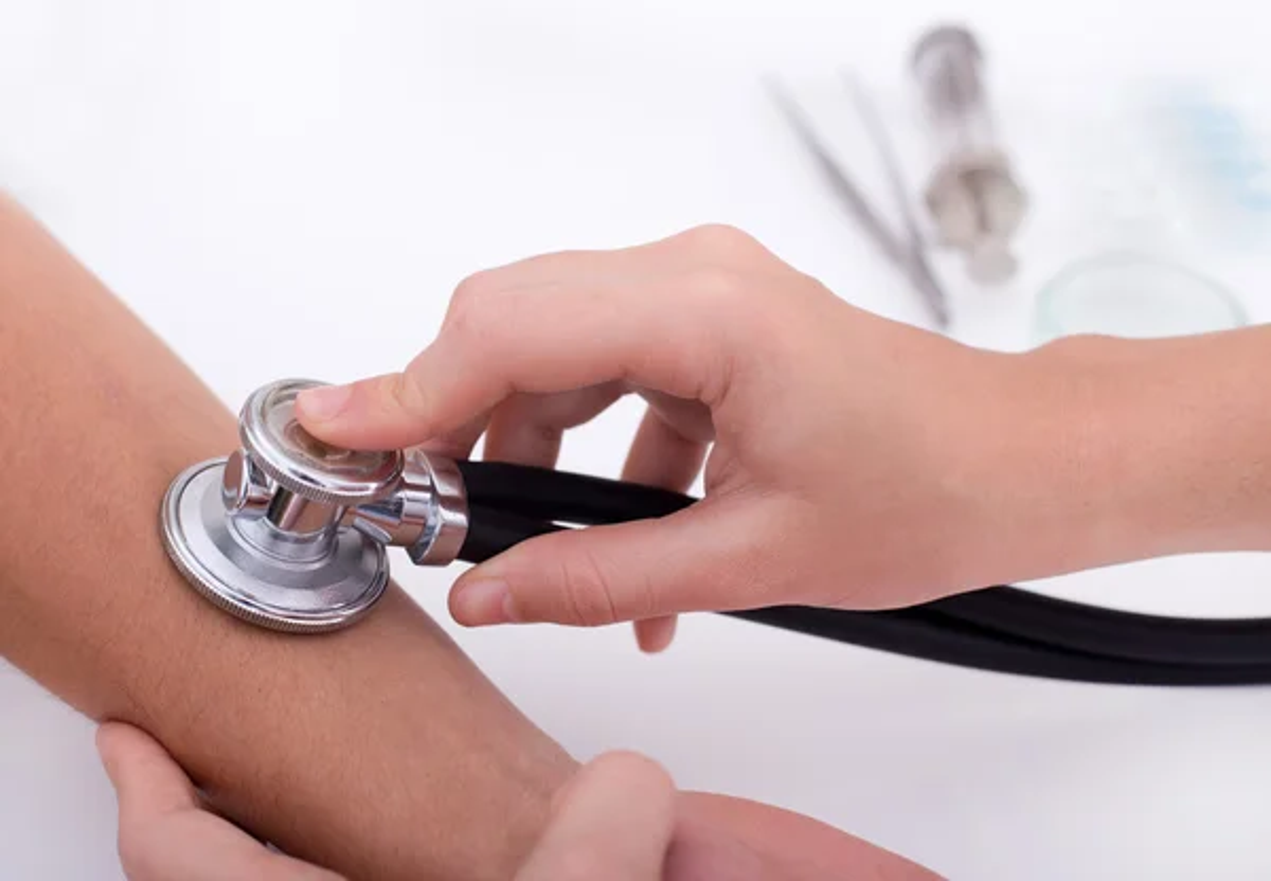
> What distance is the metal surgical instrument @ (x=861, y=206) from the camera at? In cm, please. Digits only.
64.5
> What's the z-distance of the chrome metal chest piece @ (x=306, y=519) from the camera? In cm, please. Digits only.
43.5
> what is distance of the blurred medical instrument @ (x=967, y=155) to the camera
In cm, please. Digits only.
62.8
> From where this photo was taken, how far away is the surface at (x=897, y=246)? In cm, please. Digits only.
63.3
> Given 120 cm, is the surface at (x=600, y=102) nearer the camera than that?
yes
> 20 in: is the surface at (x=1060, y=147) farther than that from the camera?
yes
